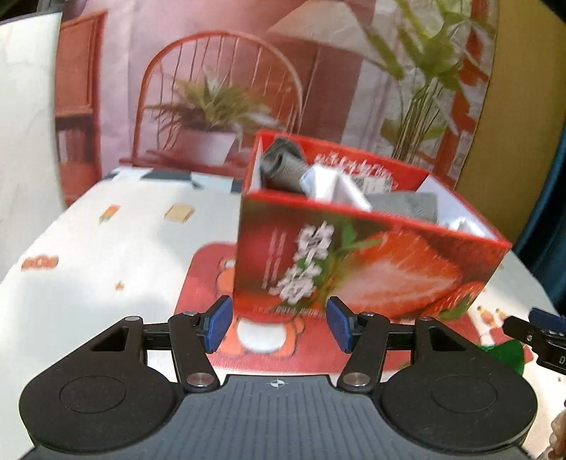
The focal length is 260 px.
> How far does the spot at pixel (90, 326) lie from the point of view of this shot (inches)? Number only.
8
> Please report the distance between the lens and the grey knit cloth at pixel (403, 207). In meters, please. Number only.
0.35
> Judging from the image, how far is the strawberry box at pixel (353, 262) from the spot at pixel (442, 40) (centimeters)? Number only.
66
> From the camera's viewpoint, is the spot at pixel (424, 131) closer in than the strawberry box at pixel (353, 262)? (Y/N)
N
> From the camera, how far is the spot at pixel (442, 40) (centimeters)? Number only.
43
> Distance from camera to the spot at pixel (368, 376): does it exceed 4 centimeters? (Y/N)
Y
